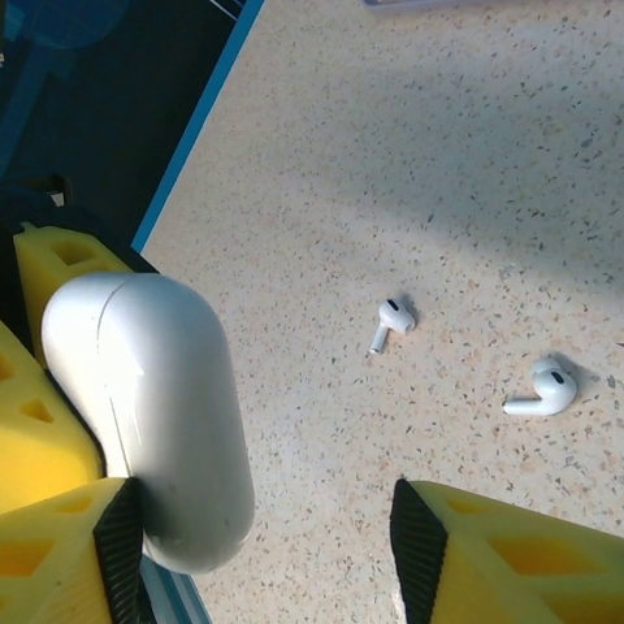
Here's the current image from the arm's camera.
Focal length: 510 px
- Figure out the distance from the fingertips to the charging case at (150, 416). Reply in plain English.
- 2.9 cm, roughly.
